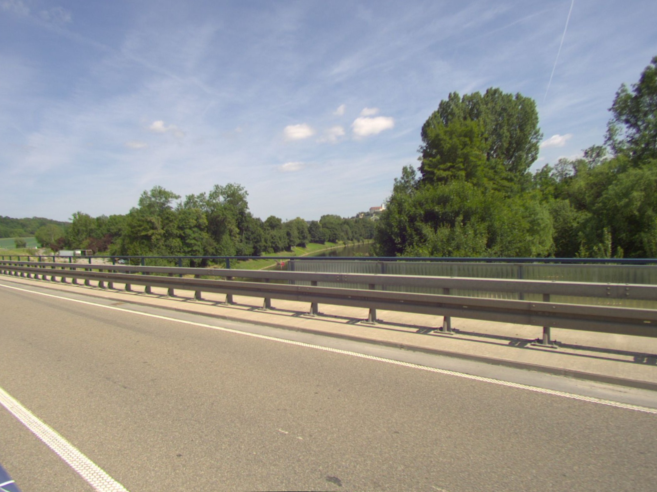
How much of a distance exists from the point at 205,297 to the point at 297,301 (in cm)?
413

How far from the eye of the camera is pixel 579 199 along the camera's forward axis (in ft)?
155

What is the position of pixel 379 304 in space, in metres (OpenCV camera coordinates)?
(0.82, 0.92, 6.75)

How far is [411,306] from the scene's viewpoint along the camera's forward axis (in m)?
6.40

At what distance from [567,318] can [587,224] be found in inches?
1700

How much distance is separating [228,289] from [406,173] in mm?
35226

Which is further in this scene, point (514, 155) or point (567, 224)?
point (514, 155)

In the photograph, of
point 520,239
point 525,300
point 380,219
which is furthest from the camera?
point 380,219

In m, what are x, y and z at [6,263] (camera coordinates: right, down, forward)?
(-18.84, 1.00, 22.63)

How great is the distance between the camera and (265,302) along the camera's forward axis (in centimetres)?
876

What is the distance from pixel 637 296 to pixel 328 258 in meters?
5.26

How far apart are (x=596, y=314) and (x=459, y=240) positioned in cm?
1892

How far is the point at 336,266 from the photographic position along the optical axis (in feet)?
28.6

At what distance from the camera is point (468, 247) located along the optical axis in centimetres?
2386

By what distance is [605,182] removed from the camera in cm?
4606

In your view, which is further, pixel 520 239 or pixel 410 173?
pixel 410 173

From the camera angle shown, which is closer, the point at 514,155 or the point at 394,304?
the point at 394,304

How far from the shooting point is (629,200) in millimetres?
37030

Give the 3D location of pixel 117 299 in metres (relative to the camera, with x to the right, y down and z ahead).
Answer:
(-6.23, 1.53, 11.65)

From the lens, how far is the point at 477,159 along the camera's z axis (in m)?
40.9

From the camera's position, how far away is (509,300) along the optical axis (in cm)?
557

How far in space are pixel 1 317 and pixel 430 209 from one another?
23206 millimetres

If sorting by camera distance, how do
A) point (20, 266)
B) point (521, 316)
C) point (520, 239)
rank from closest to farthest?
1. point (521, 316)
2. point (20, 266)
3. point (520, 239)
